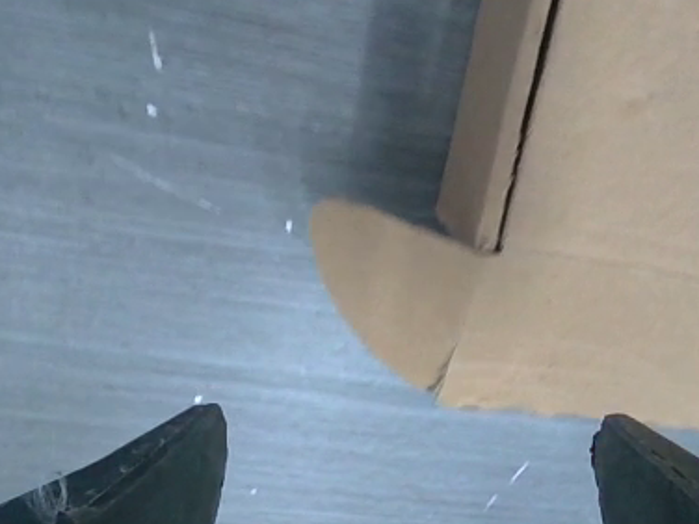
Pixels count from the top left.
What's the range from the camera to the spot at [196, 333]? I need it in centimeters. 26.1 centimetres.
Where along the depth axis is the spot at [253, 504], counting from the camera? I need it in centimeters. 28.5 centimetres.
How much extra depth does the spot at [344, 500] have over the spot at [582, 320]? I need it in centimeters. 8.4 centimetres.
I'm checking: the spot at [90, 91] further than 10 centimetres from the camera? Yes.
Judge whether the spot at [302, 13] lies more than 50 centimetres away from the camera. No.
